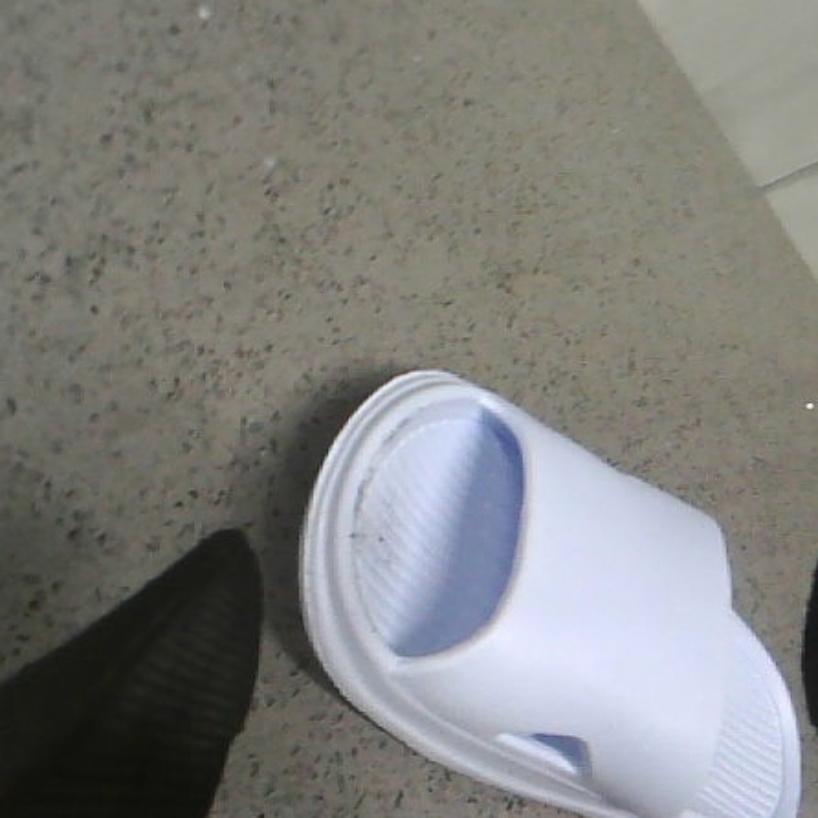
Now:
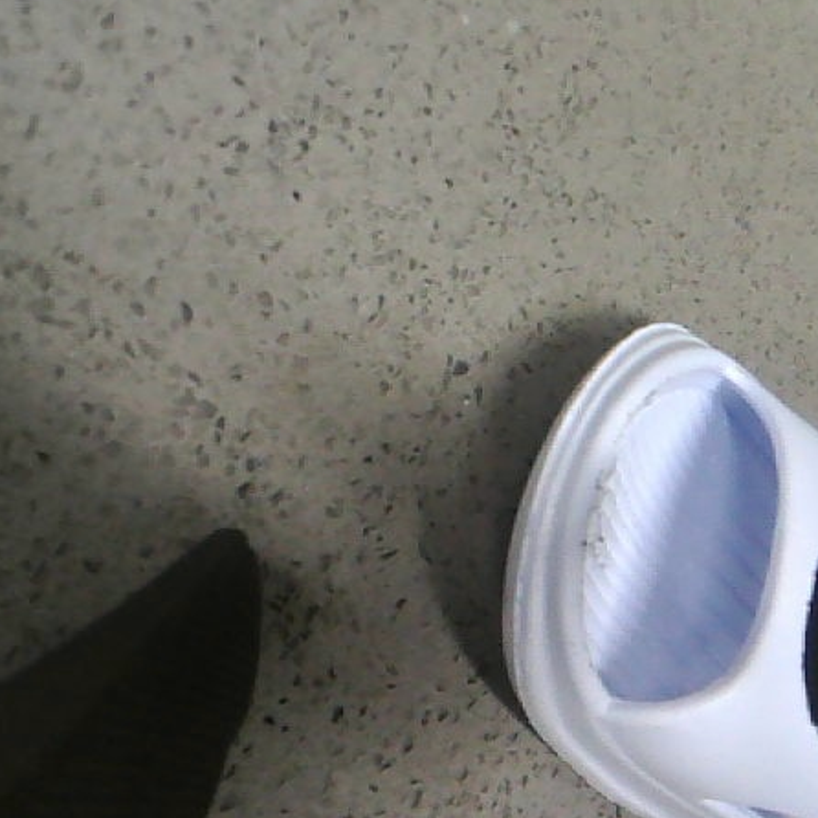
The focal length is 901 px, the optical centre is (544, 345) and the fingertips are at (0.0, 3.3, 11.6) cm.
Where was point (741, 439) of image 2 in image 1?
[512, 454]
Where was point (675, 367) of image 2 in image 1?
[427, 400]
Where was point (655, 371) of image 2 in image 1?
[406, 404]
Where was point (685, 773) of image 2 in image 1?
[468, 710]
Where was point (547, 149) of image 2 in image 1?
[313, 250]
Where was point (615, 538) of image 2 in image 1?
[397, 540]
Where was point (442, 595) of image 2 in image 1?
[259, 607]
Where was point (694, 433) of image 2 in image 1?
[468, 455]
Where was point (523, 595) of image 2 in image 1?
[311, 584]
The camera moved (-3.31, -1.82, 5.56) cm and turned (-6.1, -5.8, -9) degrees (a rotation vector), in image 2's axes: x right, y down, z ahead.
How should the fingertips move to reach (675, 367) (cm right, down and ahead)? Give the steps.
Match in image 1: (427, 400)
Lens distortion: small
Corrected for the turn = (427, 400) rotated by (6.1, 5.8, 9) degrees = (519, 293)
Shift in x = 519 - 675 = -156 px
Pixels from centre = 519 - 544 = -25 px
Depth = (focal length * move right - pixels from centre * move ahead) / shift = (901 * (-3.31) - (-25) * 5.56) / (-156) = (-2982.31 - (-139)) / (-156) = -2843.31 / (-156) = 18.2 cm
Right of the camera = (x - centre x) * depth / focal length = (675 - 544) * 18.2 / 901 = 2.6 cm
Down from the camera = (y - centre y) * depth / focal length = (367 - 345) * 18.2 / 901 = 0.4 cm
Offset = (right, down, depth) - fingertips = (2.6, 0.4, 18.2) - (0.0, 3.3, 11.6) = (2.6, -2.9, 6.6) cm
Between the fingers? no
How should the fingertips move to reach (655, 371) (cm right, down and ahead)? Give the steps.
Match in image 1: (406, 404)
Lens distortion: small
Corrected for the turn = (406, 404) rotated by (6.1, 5.8, 9) degrees = (498, 293)
Shift in x = 498 - 655 = -157 px
Pixels from centre = 498 - 544 = -46 px
Depth = (focal length * move right - pixels from centre * move ahead) / shift = (901 * (-3.31) - (-46) * 5.56) / (-157) = (-2982.31 - (-255.76)) / (-157) = -2726.55 / (-157) = 17.4 cm
Right of the camera = (x - centre x) * depth / focal length = (655 - 544) * 17.4 / 901 = 2.1 cm
Down from the camera = (y - centre y) * depth / focal length = (371 - 345) * 17.4 / 901 = 0.5 cm
Offset = (right, down, depth) - fingertips = (2.1, 0.5, 17.4) - (0.0, 3.3, 11.6) = (2.1, -2.8, 5.8) cm
Between the fingers? no
